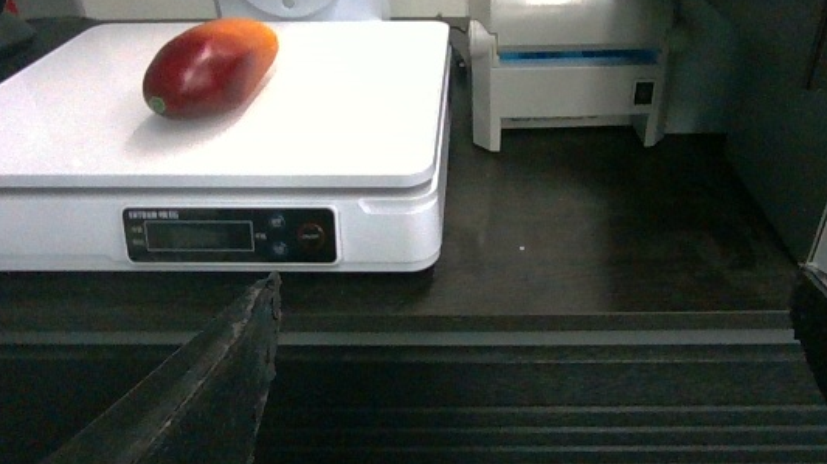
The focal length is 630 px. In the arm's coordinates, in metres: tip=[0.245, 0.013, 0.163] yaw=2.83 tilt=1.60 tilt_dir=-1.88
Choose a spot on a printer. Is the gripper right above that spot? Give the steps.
Printer: pixel (570, 27)
Where the gripper would land: below the picture
Gap right in the picture ~ 0.061 m
Gap up in the picture ~ 0.413 m
Picture right, in the arm's axes = (cos(yaw), sin(yaw)) = (cos(2.83), sin(2.83)) = (-0.952, 0.307)
Picture up, in the arm's axes = (-sin(yaw), cos(yaw)) = (-0.307, -0.952)
Move = gap right * picture right + gap up * picture up = 0.061 * (-0.952, 0.307) + 0.413 * (-0.307, -0.952) = (-0.185, -0.374) m
Goal = tip + move = (0.245, 0.013) + (-0.185, -0.374) = (0.060, -0.361) m
Length of the move = sqrt((-0.185)**2 + (-0.374)**2) = 0.417 m
Lined up (within 0.02 m)? 0.417 >= 0.02, so no
